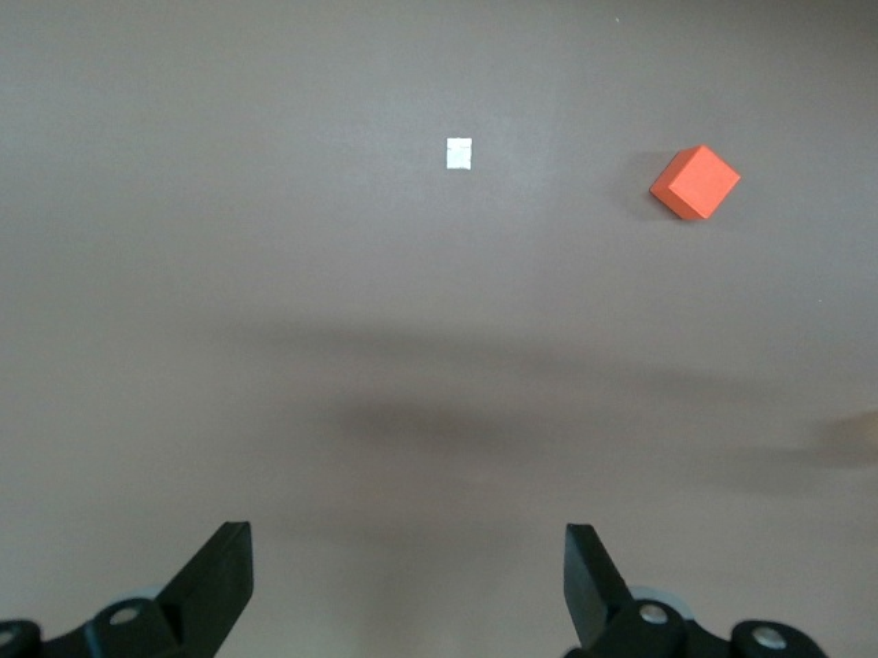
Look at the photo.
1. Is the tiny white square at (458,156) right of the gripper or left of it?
Right
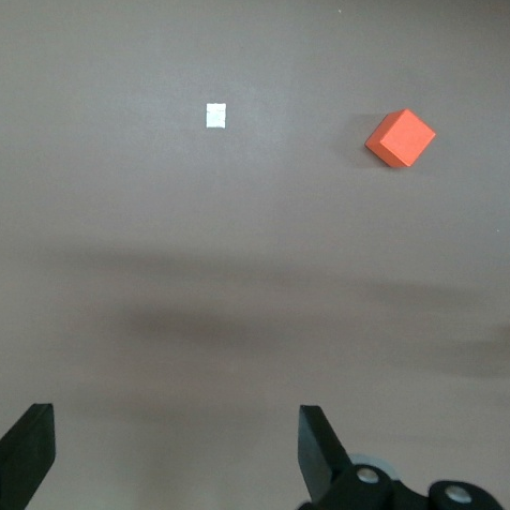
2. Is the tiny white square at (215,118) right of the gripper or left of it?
Right
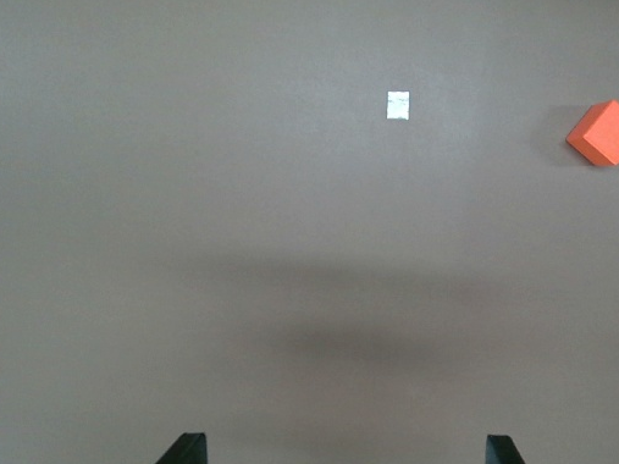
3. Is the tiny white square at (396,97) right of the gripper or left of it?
Right
